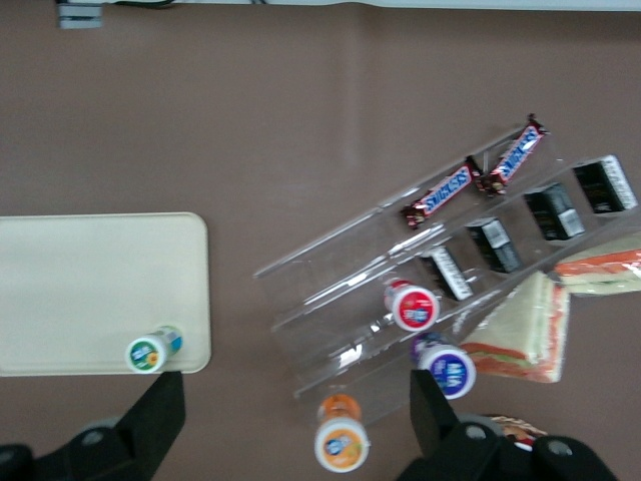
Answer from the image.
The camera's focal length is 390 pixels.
<question>Estimate how far from the lens the surface at [545, 167] is. (in centimeters)</question>
<answer>Approximately 62.8 centimetres.</answer>
<question>Order the surface at [229, 198] and the surface at [340, 435] by distance to the camera: which is closest?</question>
<answer>Should be the surface at [340, 435].</answer>
<question>is the surface at [98, 360] further away than 110 centimetres from cam
Reply YES or NO.</question>
<answer>NO.</answer>
<question>Range to the surface at [317, 200], in centimeters?</question>
<answer>63.5 centimetres.</answer>
<question>Distance of the surface at [527, 215] from the lens, in centimeters?</question>
<answer>62.0 centimetres.</answer>
